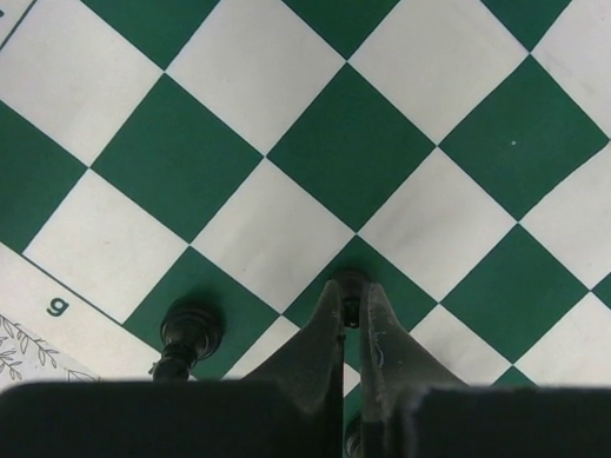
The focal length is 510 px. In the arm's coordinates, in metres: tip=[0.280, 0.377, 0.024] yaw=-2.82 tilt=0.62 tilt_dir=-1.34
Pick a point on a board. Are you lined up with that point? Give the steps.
Board: at (206, 119)
Going straight down, the gripper lands at: (353, 273)
Error right in the image: about -0.043 m
Error up in the image: about 0.049 m
Image right, in the arm's axes = (cos(yaw), sin(yaw)) = (cos(-2.82), sin(-2.82)) = (-0.949, -0.316)
Image up, in the arm's axes = (-sin(yaw), cos(yaw)) = (0.316, -0.949)
Move = error right * image right + error up * image up = -0.043 * (-0.949, -0.316) + 0.049 * (0.316, -0.949) = (0.056, -0.033) m
Goal = tip + move = (0.280, 0.377) + (0.056, -0.033) = (0.336, 0.344) m
Length of the move = sqrt(0.056^2 + (-0.033)^2) = 0.065 m
Lined up (within 0.02 m)? 0.065 >= 0.02, so no
